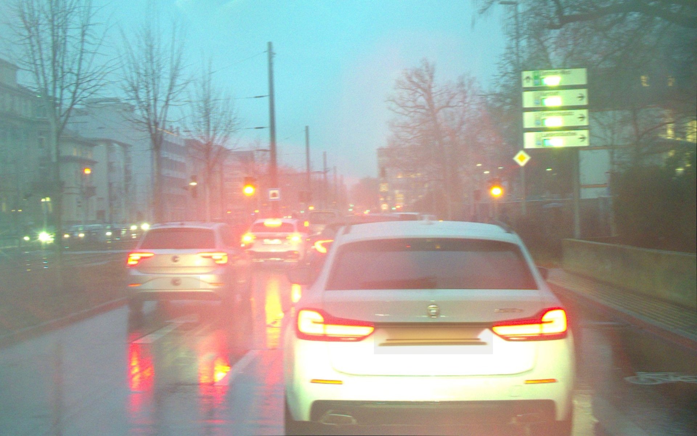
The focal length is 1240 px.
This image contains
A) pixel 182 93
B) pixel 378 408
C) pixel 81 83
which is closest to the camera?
pixel 378 408

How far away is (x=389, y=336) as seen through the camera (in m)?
7.16

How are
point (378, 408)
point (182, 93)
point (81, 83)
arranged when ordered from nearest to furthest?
point (378, 408)
point (81, 83)
point (182, 93)

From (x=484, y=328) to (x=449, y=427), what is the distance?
59 cm

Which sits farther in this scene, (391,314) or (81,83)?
(81,83)

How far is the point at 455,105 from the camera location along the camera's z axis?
34.8 metres

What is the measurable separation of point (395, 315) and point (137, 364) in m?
12.6

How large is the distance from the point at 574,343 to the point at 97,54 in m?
16.8

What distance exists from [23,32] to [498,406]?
1808 cm

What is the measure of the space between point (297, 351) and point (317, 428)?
484 mm

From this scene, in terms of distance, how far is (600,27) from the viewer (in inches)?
1341

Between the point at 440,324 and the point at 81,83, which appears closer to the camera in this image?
the point at 440,324

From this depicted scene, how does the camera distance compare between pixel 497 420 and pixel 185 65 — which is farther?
pixel 185 65

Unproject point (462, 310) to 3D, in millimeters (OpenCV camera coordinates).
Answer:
(667, 554, 7129)

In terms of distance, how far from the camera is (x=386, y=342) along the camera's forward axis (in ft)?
23.5

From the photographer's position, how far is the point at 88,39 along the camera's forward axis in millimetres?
23652

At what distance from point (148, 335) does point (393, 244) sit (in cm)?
1236

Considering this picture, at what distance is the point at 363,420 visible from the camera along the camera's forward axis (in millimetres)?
7089

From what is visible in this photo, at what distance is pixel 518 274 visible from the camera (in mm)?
7197

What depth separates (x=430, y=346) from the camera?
23.3 ft

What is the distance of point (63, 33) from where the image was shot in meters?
23.2

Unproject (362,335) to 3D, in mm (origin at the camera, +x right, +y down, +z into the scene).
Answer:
(96, 700, 7184)

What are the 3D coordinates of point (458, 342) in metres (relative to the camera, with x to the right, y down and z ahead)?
(0.64, 0.73, 7.08)
